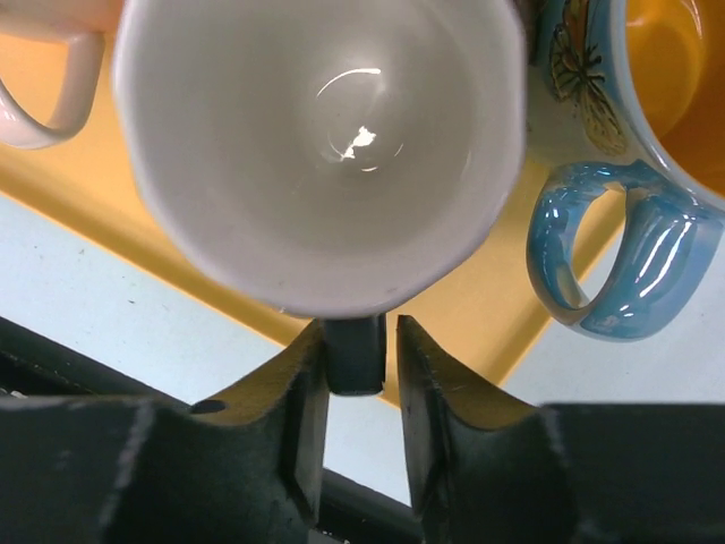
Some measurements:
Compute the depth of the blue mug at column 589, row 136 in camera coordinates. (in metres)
0.10 metres
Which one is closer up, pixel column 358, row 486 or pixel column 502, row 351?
Pixel column 502, row 351
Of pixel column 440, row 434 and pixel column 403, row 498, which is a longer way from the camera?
Pixel column 403, row 498
